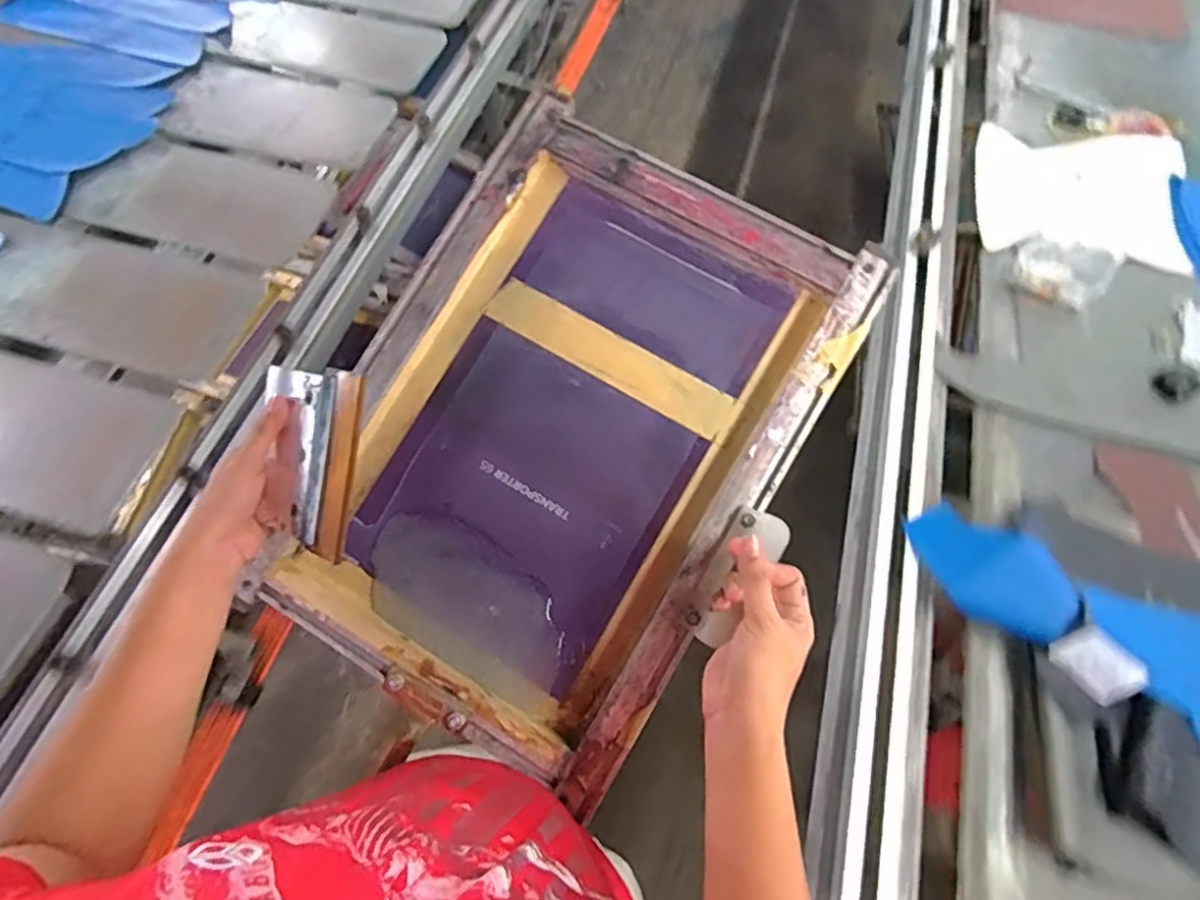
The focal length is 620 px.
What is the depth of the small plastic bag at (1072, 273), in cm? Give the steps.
Edge pixels: (1013, 260), (1109, 285)
Real size ≈ 15.0 cm
Apparent size = √((1109 - 1013)² + (285 - 260)²) = 99 px
Depth = focal length · real size / apparent size = 620 · 15.0 / 99 = 93.9 cm
